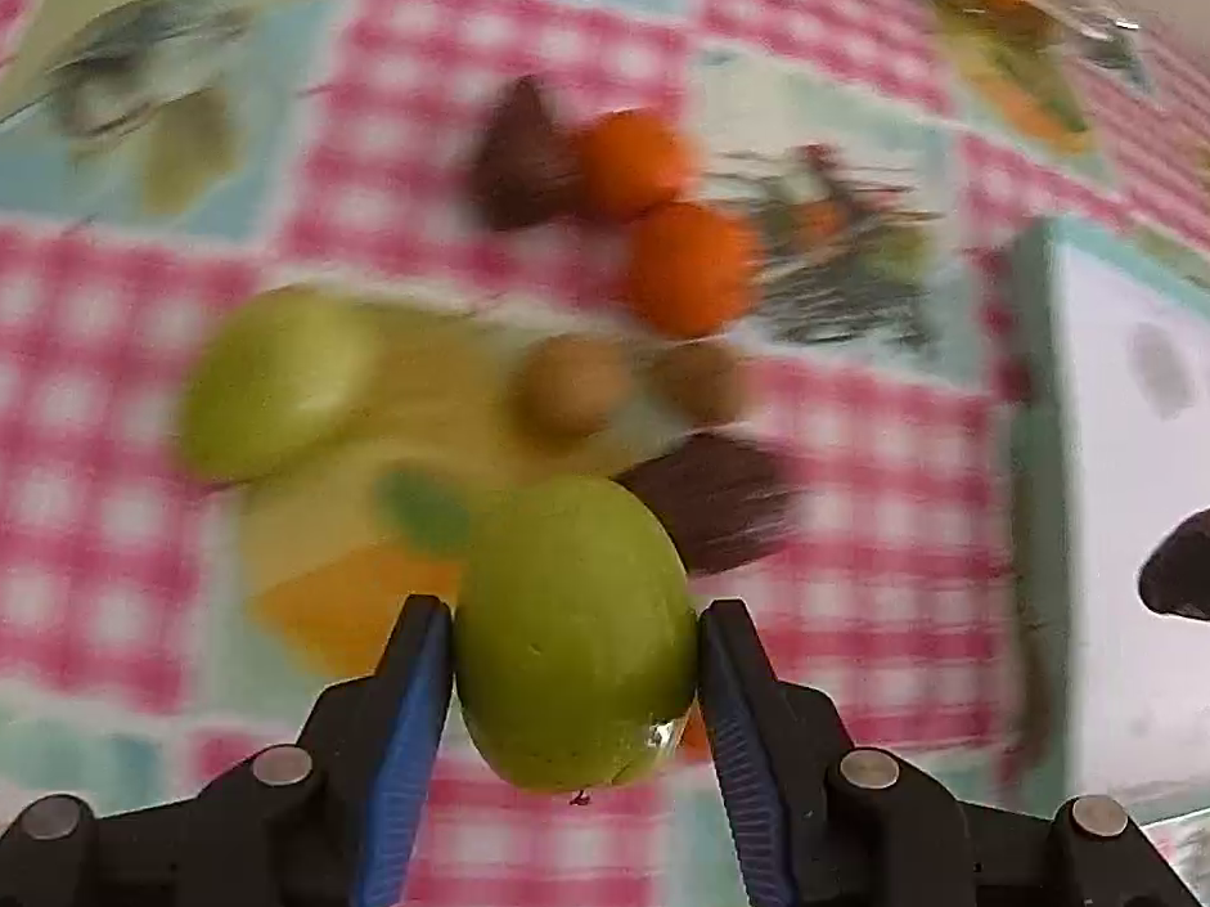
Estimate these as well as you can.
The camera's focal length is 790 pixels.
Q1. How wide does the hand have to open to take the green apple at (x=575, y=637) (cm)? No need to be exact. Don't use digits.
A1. Three centimetres

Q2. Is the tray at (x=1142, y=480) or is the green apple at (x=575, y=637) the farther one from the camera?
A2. The tray

